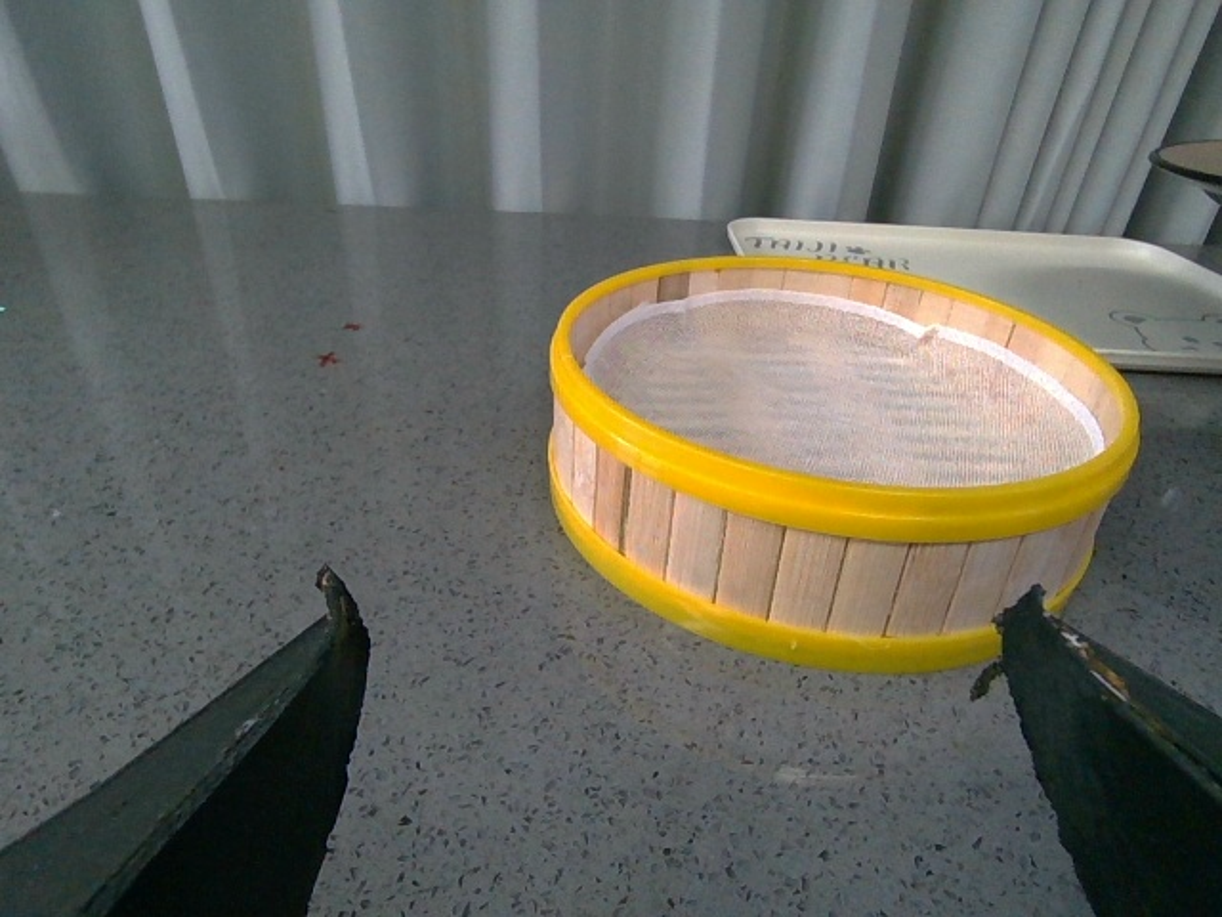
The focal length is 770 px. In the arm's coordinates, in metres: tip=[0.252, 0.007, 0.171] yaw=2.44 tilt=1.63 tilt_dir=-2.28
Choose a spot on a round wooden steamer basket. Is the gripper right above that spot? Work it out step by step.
Round wooden steamer basket: at (783, 564)
Spot straight below the gripper: below the picture
Offset right in the picture ≈ 0.044 m
Offset up in the picture ≈ 0.105 m
Picture right, in the arm's axes = (cos(yaw), sin(yaw)) = (cos(2.44), sin(2.44)) = (-0.764, 0.645)
Picture up, in the arm's axes = (-sin(yaw), cos(yaw)) = (-0.645, -0.764)
Move = offset right × picture right + offset up × picture up = 0.044 × (-0.764, 0.645) + 0.105 × (-0.645, -0.764) = (-0.101, -0.052) m
New position = tip + move = (0.252, 0.007) + (-0.101, -0.052) = (0.151, -0.045) m
Length of the move = √((-0.101)² + (-0.052)²) = 0.114 m
Lined up (within 0.02 m)? 0.114 ≥ 0.02, so no
